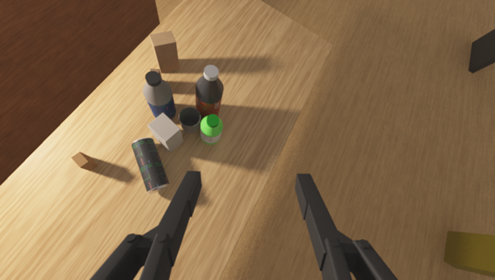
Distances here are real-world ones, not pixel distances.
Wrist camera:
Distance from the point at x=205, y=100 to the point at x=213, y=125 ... 5.9 cm
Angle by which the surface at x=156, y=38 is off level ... 0 deg
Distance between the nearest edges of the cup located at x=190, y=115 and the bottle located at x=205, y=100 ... 0.8 cm
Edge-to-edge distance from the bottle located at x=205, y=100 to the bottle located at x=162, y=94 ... 5.4 cm
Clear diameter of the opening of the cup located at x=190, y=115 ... 5.1 cm
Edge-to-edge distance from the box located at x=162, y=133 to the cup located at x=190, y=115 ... 1.6 cm
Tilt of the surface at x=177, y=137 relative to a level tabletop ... 90 deg
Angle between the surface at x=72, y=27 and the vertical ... 0 deg
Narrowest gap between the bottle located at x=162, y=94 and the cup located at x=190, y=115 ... 2.8 cm
